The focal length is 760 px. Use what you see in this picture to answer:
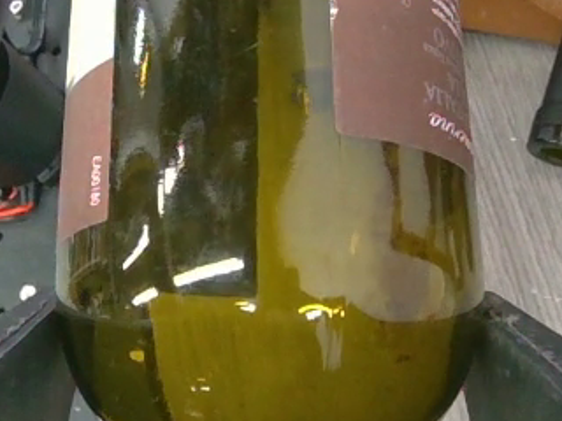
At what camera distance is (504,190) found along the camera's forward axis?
1.053 feet

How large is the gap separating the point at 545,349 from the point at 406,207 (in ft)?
0.094

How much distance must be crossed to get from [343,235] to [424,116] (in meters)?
0.024

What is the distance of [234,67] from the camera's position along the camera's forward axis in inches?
4.32

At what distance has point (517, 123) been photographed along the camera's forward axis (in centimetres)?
33.0

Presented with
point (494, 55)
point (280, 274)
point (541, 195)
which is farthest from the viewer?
point (494, 55)

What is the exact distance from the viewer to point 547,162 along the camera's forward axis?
0.300 meters

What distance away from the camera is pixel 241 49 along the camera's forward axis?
0.362 feet

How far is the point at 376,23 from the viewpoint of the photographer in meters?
0.115

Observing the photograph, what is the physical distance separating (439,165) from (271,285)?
0.110ft

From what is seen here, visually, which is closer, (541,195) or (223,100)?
(223,100)

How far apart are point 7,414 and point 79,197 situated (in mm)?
33

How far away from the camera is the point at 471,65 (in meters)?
0.347

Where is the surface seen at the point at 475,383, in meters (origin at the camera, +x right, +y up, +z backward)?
(0.035, -0.031, -0.137)

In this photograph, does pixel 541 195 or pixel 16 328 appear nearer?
pixel 16 328

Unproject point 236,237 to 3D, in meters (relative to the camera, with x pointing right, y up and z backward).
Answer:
(-0.006, -0.004, -0.104)

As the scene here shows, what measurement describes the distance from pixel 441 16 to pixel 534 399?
0.207 ft

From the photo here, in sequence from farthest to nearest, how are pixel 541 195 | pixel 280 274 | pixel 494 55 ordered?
1. pixel 494 55
2. pixel 541 195
3. pixel 280 274

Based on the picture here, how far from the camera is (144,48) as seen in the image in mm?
114

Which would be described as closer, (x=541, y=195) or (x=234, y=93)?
(x=234, y=93)

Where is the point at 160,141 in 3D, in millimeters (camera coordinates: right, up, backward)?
(-17, 10, -109)

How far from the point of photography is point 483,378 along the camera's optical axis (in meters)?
0.127
